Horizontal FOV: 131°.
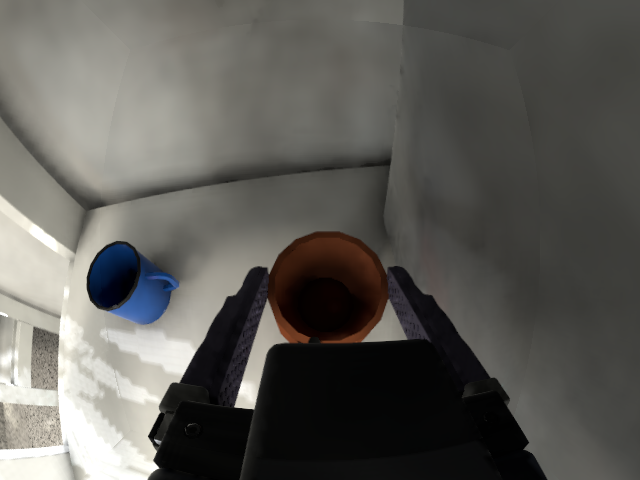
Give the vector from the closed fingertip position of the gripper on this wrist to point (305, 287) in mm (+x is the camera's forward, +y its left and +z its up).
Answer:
(55, 16, -14)

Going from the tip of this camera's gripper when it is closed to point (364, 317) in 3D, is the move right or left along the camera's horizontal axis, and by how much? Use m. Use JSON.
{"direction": "right", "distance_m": 0.024}

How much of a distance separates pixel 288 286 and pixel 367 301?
2.15 inches

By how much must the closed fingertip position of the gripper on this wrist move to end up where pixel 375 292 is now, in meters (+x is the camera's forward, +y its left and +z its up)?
(0.003, -0.030, -0.009)

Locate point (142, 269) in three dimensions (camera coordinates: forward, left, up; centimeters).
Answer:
(25.4, 18.7, -3.1)

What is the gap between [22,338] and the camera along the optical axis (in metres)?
0.710

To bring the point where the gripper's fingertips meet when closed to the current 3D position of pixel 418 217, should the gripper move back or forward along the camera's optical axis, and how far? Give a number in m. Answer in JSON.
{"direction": "forward", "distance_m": 0.055}

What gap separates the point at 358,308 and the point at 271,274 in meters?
0.074

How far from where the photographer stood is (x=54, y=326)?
95.5 centimetres

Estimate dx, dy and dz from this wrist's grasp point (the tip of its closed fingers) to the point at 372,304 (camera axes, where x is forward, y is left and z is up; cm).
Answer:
(0.3, -2.8, -1.6)

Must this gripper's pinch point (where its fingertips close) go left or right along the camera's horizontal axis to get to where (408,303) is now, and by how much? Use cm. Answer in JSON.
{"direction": "right", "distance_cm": 3.6}

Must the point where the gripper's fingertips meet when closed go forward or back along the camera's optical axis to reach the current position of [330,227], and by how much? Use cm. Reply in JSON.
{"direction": "forward", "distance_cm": 19.0}

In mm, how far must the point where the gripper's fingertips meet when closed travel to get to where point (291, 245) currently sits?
30

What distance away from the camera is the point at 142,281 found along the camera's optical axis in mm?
251

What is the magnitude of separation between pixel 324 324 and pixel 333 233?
0.258 ft

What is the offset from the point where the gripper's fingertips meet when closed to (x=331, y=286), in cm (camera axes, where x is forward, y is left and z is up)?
(5.6, -0.4, -1.3)

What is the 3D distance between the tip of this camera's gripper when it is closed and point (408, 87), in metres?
0.150

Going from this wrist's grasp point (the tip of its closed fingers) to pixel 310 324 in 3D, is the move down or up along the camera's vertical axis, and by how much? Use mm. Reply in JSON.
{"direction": "down", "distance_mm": 42}

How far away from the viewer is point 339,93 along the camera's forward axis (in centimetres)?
30.5

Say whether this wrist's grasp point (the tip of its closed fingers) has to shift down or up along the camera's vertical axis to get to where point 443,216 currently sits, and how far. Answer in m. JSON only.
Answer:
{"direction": "up", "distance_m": 0.039}
